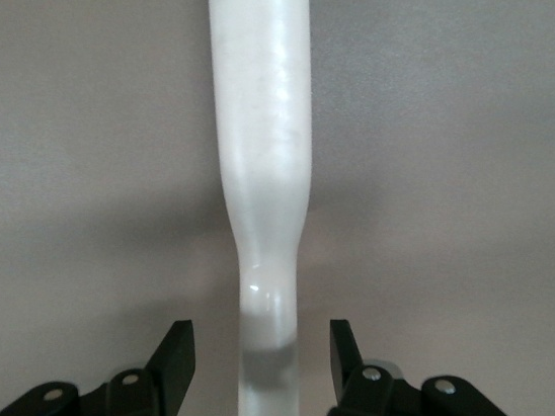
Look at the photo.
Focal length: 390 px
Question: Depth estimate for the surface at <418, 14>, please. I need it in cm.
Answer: 18.4 cm.

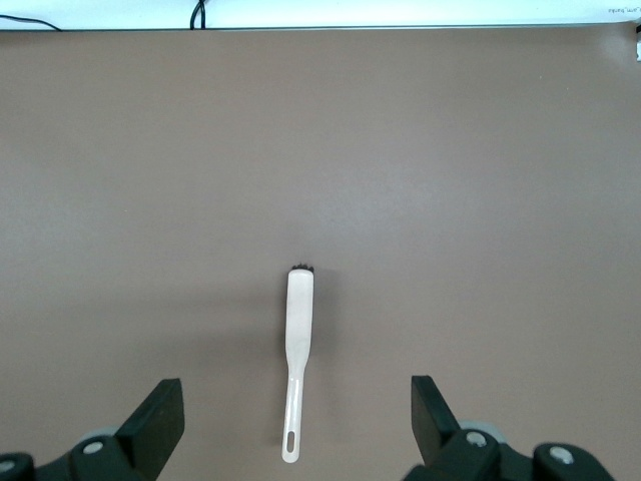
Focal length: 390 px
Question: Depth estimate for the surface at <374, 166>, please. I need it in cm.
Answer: 62.8 cm.

